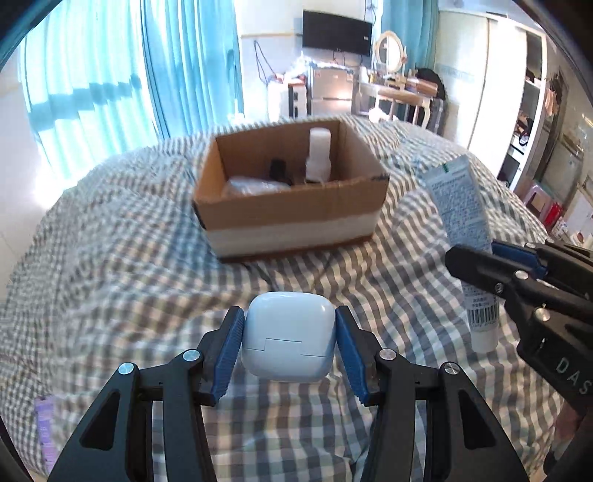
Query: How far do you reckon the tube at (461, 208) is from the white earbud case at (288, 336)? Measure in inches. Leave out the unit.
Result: 4.5
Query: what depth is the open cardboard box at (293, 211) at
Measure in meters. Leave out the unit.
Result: 0.242
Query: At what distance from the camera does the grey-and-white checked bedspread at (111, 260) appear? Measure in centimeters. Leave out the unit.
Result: 20.5
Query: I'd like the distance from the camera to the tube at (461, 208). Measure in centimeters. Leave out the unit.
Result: 9.6
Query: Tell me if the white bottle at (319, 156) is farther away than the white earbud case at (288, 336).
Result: yes
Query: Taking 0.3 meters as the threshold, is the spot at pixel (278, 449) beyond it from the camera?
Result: no
